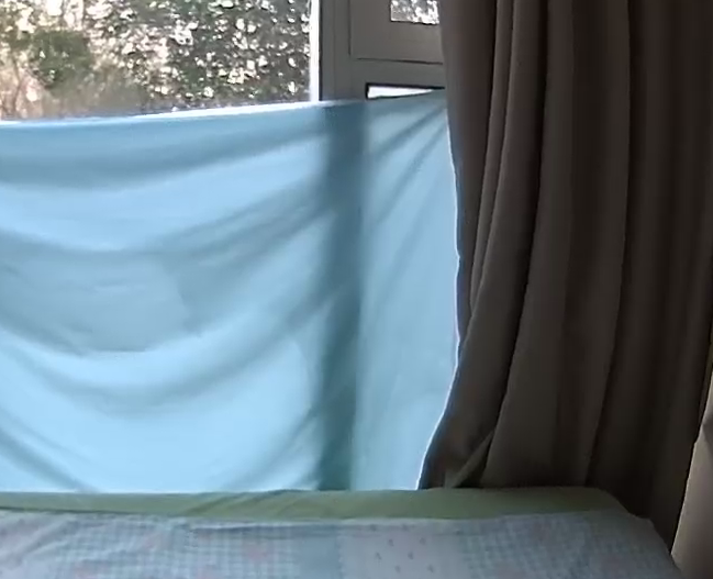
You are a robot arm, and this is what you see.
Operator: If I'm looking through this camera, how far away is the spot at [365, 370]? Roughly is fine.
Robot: Roughly 127 centimeters from the viewpoint.
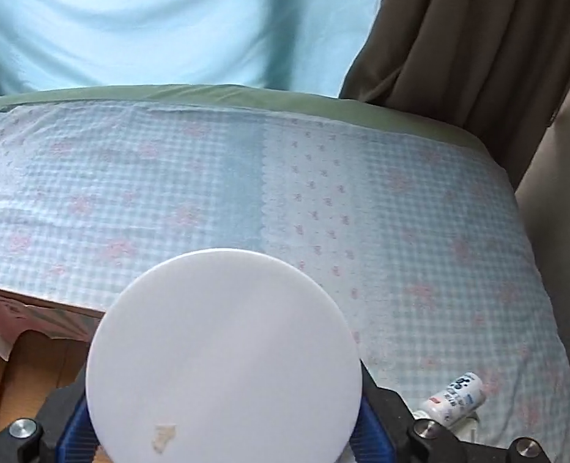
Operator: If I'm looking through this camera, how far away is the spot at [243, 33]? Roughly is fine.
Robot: Roughly 84 centimeters from the viewpoint.
